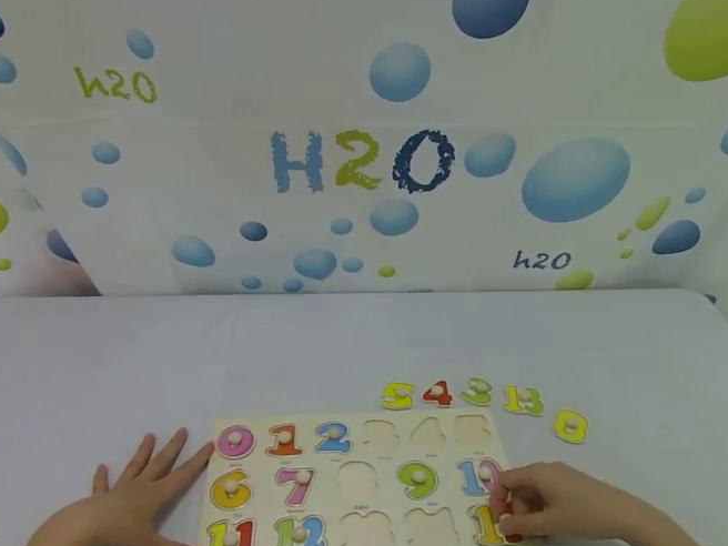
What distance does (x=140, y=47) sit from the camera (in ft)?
1.568

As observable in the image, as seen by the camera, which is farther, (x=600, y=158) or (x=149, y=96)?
(x=600, y=158)

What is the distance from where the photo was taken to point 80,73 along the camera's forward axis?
1.655ft

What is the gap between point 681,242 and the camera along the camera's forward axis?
0.769 metres

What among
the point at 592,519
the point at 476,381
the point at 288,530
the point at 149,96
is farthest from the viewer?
the point at 476,381

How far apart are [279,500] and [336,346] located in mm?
222

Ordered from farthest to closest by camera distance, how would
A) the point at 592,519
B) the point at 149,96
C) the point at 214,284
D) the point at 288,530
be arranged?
the point at 214,284 > the point at 149,96 > the point at 288,530 > the point at 592,519

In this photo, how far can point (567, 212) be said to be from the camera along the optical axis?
673 mm

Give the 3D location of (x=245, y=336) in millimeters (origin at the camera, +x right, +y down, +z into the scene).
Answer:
(-152, 91, 677)

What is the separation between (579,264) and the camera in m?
0.765

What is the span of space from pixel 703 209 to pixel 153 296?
2.533 feet

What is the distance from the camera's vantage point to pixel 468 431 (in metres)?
0.561

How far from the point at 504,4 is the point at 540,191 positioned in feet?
0.805

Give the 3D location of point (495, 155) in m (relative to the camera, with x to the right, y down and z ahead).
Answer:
(0.147, -0.145, 0.598)

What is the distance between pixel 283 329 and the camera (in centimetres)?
68.5

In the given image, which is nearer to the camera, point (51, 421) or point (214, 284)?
point (51, 421)

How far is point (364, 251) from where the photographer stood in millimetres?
685

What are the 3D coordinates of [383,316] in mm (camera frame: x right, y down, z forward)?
(25, 65, 707)

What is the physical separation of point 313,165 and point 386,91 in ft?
0.385

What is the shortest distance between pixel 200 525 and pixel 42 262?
44.6cm

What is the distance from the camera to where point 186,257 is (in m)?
0.685

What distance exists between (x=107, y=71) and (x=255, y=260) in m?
0.290
